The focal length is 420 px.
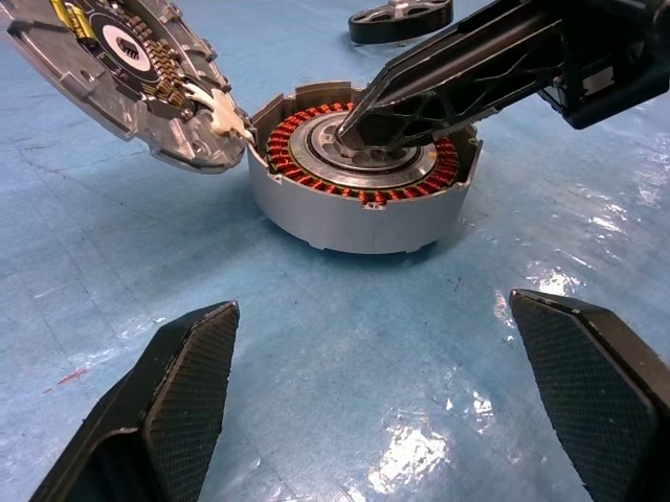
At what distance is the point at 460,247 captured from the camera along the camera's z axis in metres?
0.168

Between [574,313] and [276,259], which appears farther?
[276,259]

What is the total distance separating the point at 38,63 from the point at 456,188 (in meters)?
0.117

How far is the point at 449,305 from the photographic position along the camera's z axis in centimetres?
14.6

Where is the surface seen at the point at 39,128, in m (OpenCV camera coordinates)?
(-0.154, -0.065, 0.208)

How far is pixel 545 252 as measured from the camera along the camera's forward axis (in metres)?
0.170

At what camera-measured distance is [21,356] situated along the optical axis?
0.120 m

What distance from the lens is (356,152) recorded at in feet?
0.519

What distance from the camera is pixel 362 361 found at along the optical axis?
0.127 m

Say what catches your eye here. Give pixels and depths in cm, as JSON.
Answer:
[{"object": "rotor", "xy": [401, 20], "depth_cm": 30.3}]

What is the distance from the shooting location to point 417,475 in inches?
4.16

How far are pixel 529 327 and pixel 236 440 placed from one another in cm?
8.0

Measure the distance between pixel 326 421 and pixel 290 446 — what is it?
0.038 feet

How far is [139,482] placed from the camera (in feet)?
0.203

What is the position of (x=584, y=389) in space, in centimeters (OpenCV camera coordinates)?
(4.5, 2.5, 7.5)

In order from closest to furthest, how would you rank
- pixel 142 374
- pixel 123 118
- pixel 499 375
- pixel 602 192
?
pixel 142 374 → pixel 123 118 → pixel 499 375 → pixel 602 192

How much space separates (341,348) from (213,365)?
50 millimetres

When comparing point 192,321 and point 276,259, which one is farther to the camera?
point 276,259
